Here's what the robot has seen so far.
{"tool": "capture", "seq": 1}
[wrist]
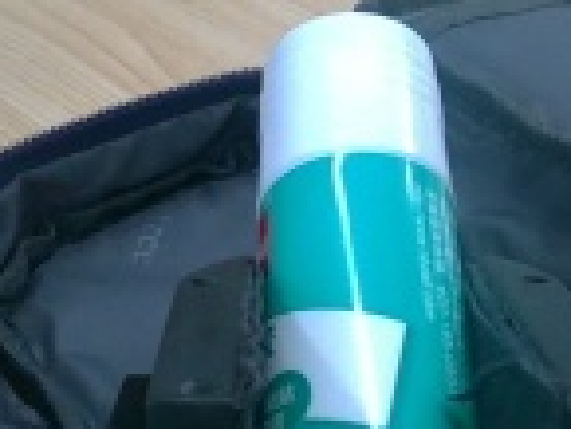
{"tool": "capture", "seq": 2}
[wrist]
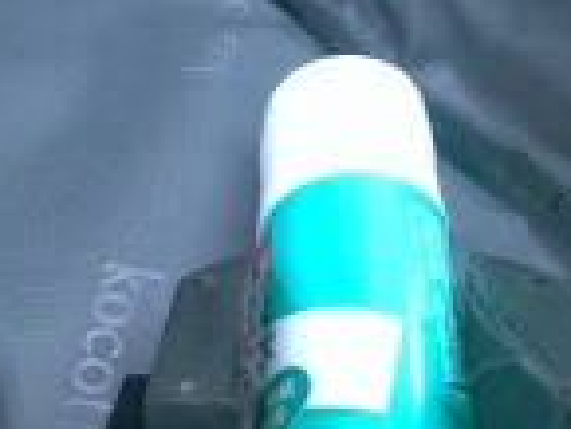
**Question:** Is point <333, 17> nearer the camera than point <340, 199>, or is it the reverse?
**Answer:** Point <340, 199>.

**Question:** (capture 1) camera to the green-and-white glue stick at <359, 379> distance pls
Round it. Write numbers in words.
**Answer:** Nine centimetres.

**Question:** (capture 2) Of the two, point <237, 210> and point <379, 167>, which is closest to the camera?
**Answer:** Point <379, 167>.

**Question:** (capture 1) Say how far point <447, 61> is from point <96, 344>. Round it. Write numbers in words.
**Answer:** Eleven centimetres.

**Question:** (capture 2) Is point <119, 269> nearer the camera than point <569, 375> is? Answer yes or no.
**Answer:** No.

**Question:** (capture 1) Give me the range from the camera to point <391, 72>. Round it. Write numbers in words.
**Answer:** Twelve centimetres.

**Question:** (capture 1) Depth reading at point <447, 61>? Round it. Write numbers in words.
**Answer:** Twenty-two centimetres.

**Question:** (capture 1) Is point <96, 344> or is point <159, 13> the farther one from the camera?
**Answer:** Point <159, 13>.

